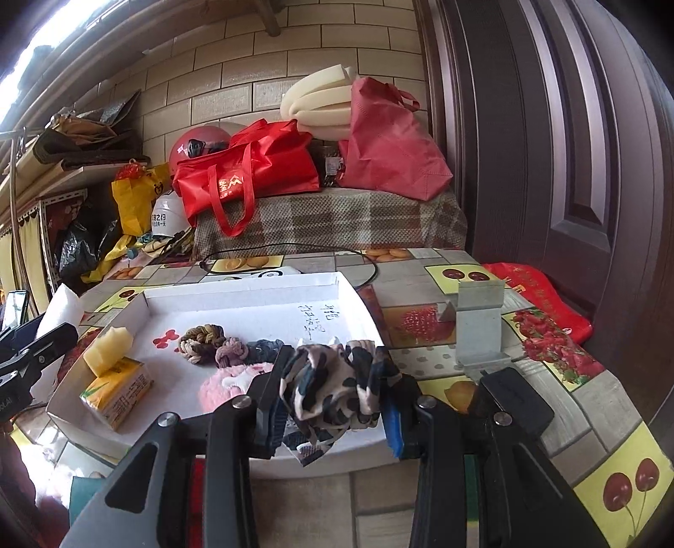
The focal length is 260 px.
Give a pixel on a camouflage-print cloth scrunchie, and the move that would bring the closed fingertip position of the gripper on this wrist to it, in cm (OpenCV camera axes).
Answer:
[335, 386], offset (-0.1, -0.4, -4.9)

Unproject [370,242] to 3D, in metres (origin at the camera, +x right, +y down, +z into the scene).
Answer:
(0.088, -0.104, 0.620)

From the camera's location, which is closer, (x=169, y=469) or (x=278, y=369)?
(x=169, y=469)

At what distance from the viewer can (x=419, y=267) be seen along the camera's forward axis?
439 mm

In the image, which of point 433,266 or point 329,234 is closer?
point 433,266

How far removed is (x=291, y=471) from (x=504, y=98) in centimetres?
84.2

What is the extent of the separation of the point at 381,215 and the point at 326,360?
55.2cm

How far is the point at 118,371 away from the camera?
0.166m

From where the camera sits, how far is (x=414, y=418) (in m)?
0.074

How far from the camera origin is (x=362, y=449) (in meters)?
0.121

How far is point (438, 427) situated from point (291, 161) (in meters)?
0.635

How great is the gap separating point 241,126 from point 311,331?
76.1cm

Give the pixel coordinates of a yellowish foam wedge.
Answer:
(108, 348)

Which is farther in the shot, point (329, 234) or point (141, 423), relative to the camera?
point (329, 234)

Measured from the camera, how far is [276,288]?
13.03 inches

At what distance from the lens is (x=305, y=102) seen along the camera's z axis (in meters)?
0.574

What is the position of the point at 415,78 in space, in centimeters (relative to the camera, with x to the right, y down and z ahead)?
(31.3, -79.5, 72.9)

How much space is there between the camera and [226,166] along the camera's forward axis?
581 mm

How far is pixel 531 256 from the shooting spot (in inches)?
22.01

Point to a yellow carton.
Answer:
[118,390]
